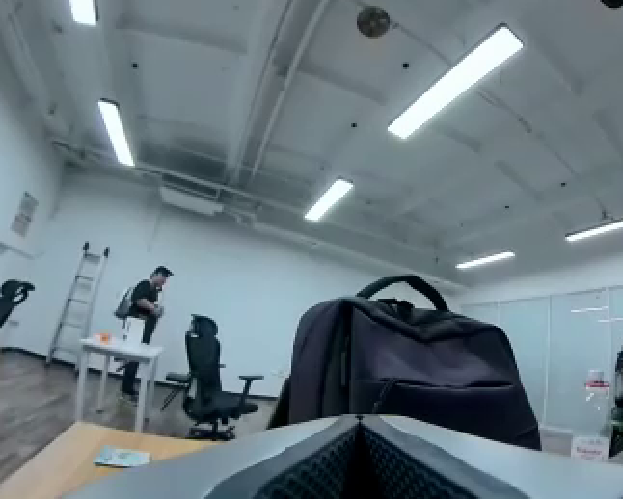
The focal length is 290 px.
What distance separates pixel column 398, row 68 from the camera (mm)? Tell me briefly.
Pixel column 398, row 68 is at a depth of 2582 mm.
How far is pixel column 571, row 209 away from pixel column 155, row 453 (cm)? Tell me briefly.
The distance of pixel column 571, row 209 from pixel column 155, row 453 is about 575.5 cm.
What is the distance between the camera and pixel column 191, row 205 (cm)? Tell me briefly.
The distance between the lens and pixel column 191, row 205 is 449.3 cm.
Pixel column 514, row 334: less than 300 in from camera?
Yes.
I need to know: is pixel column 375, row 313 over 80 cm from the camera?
No.
